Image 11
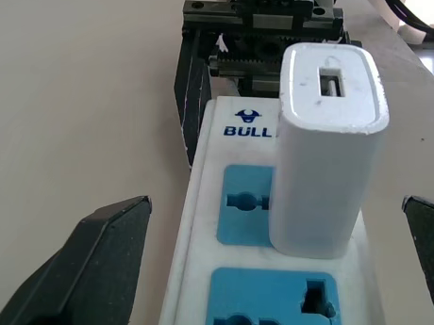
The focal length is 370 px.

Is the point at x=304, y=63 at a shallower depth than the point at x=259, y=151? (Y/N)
Y
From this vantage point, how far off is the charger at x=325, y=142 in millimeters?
~82 millimeters
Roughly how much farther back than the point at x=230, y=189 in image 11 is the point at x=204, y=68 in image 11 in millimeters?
~62 millimeters
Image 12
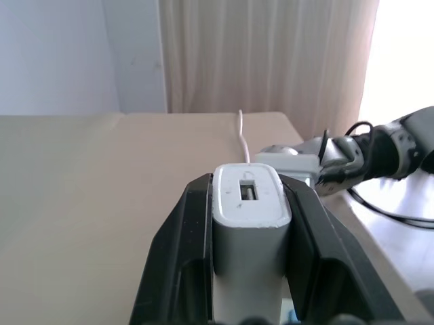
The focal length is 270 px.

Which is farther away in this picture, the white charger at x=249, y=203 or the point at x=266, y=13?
the point at x=266, y=13
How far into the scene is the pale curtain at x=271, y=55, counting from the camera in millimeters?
~1299 millimeters
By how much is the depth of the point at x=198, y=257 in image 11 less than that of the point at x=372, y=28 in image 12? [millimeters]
1097 millimeters
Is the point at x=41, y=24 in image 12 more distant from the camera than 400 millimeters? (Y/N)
Y
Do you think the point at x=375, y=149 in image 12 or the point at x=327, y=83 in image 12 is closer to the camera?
the point at x=375, y=149 in image 12
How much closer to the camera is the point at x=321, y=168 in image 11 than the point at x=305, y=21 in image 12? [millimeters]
1127 millimeters
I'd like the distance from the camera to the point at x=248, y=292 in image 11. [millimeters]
~93 millimeters
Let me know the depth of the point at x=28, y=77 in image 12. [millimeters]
~834 millimeters
